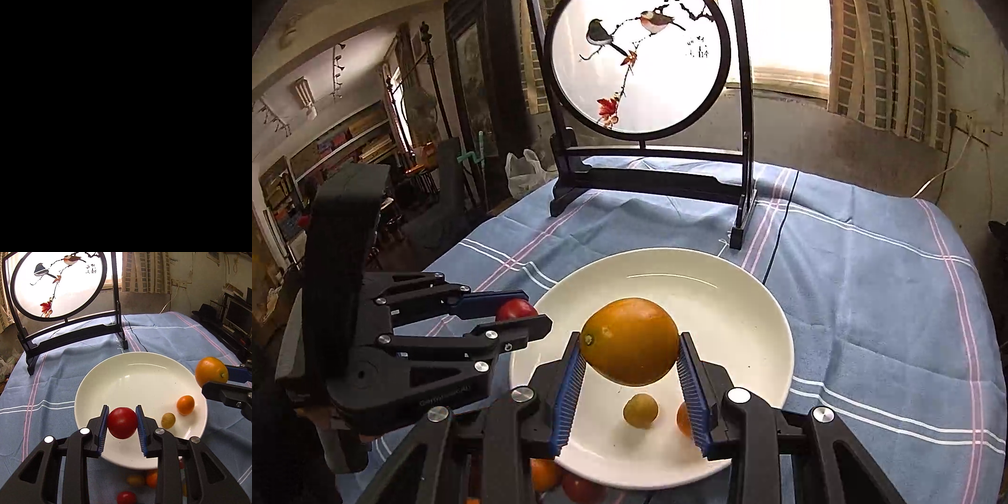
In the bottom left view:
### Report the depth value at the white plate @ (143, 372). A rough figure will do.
~29 cm

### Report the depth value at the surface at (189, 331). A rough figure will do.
~46 cm

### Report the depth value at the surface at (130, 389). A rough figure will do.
~26 cm

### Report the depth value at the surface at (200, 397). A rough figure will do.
~21 cm

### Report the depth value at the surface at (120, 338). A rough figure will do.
~40 cm

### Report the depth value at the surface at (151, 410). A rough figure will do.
~22 cm

